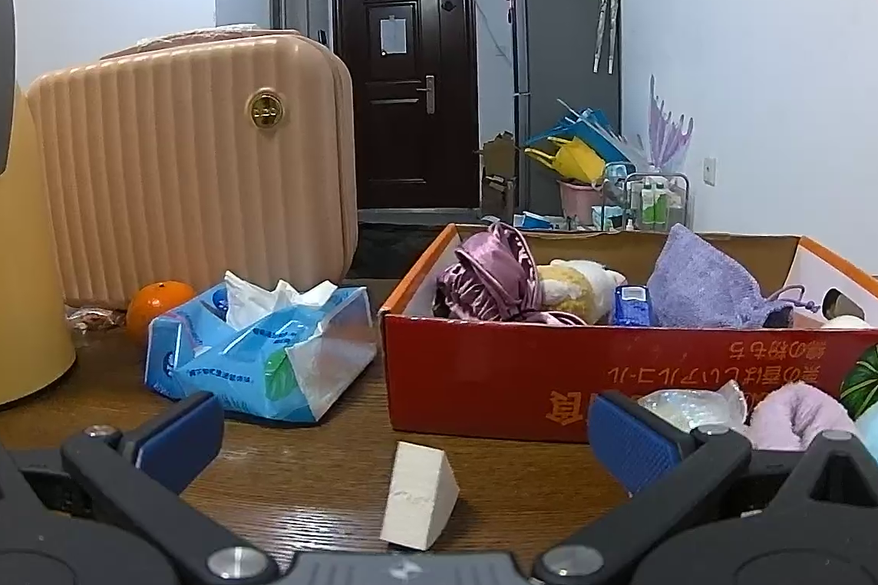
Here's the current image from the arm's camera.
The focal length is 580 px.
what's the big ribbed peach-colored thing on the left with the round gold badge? It's a hard-shell suitcase.
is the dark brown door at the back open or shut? shut
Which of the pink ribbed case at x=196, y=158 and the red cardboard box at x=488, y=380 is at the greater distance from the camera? pink ribbed case
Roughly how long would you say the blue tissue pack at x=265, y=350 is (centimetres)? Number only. 15.1
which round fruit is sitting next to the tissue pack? An orange is next to the tissue pack, on its left.
